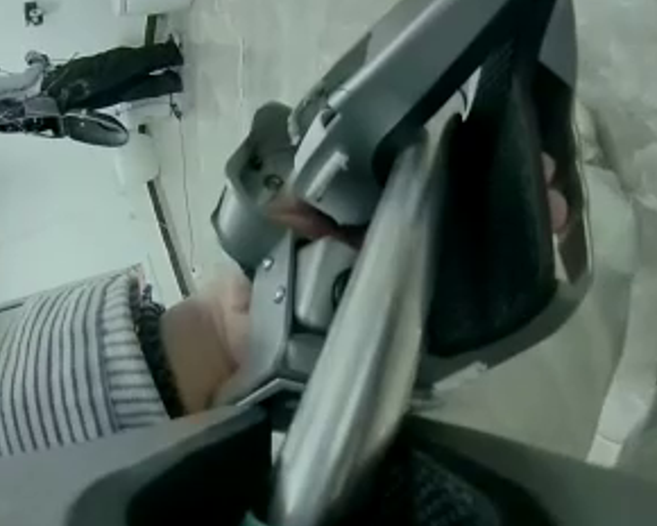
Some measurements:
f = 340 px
does the camera sit more than 1 m from the spot at <205, 123>
(Y/N)
Y.
What's the depth to the spot at <211, 1>? Answer in metres. Reply in plain English.
The depth is 1.53 m.
Is it the case that the spot at <73, 223> lies farther from the camera than the spot at <191, 19>? (Y/N)
Y.
Find the distance between the spot at <84, 255> and the camera. Answer in metres. Reply in plain English.
Roughly 3.43 m.
Could you estimate how far the spot at <186, 137> is from the camera? Answer in metres. Reply in plain English.
Its depth is about 2.44 m.
What's the range from the camera to the spot at <44, 239>? Answer in metres. Reply in plain English.
The camera is 3.14 m from the spot at <44, 239>.
What's the as-the-crow-flies distance from the spot at <205, 123> to the spot at <211, 1>? Answer in metres. Reply in plain English.
About 0.78 m.
